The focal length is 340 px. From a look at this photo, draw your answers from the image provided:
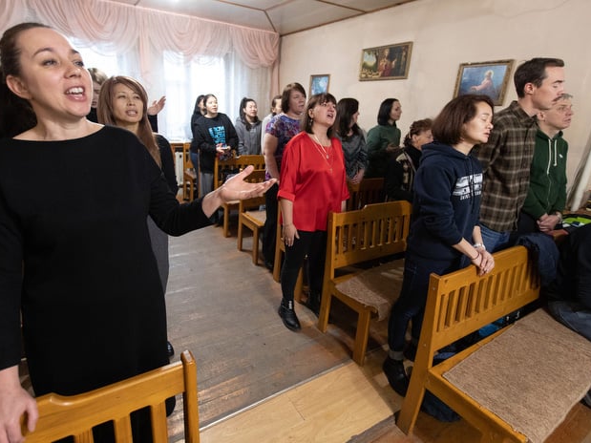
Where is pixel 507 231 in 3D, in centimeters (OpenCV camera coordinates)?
(112, 5, 184)

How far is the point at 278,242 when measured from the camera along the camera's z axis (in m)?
2.63

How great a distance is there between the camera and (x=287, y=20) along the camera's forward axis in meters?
4.81

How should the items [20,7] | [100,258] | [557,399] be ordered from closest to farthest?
[100,258] → [557,399] → [20,7]

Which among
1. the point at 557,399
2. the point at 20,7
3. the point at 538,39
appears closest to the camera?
the point at 557,399

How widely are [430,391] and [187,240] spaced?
102 inches

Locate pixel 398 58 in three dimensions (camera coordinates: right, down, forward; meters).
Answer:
(1.13, -1.79, 3.79)

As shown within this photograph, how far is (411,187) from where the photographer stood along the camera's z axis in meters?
2.47

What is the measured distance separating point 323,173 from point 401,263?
0.77 m

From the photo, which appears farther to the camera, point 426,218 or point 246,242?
point 246,242

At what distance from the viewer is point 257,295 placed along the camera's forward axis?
8.21 ft

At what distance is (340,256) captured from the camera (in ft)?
6.48

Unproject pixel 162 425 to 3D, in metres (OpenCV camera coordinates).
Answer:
(-0.29, 0.44, 0.73)

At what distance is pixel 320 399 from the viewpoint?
1646mm

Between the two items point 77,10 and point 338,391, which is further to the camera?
point 77,10

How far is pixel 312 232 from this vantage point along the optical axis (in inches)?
79.6

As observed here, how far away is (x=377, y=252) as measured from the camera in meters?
2.13

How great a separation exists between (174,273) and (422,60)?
319 cm

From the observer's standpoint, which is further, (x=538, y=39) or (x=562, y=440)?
(x=538, y=39)

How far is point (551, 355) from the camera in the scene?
141 cm

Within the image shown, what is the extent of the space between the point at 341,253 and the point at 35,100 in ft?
5.12

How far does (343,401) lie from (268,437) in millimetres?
398

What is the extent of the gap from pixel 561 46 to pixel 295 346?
2.94m
